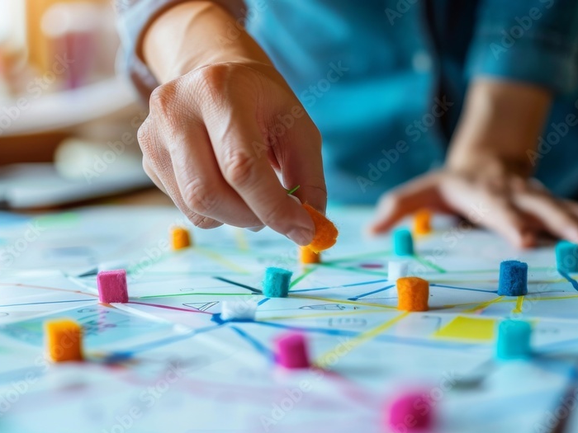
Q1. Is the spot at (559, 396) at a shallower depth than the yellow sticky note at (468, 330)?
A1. yes

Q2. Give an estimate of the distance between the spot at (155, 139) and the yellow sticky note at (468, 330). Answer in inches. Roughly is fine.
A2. About 12 in apart.

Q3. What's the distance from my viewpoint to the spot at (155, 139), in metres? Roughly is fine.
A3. The camera is 0.88 m from the spot at (155, 139).

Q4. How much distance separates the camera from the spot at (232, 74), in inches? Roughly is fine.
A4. 34 in.

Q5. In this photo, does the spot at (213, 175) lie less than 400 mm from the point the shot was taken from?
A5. no

